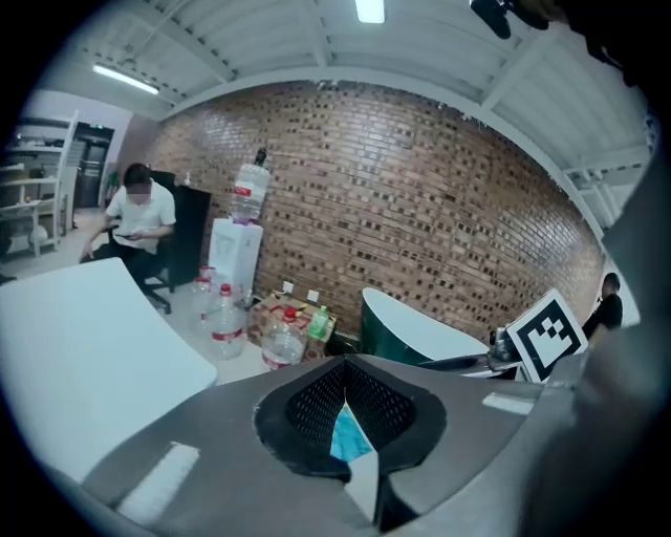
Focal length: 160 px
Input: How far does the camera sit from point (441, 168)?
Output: The camera is 38.8 in from point (441, 168).
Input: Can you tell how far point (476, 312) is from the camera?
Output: Close to 44.8 in.
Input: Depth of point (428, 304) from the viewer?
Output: About 47.5 in.
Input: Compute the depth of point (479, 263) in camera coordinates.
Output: Looks like 41.9 in.
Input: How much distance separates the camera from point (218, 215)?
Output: About 54.6 in.
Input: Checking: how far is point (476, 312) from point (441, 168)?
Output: Close to 49.9 in.
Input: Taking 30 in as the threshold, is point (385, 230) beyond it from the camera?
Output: Yes.
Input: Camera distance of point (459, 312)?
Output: Point (459, 312) sits about 45.9 in away.
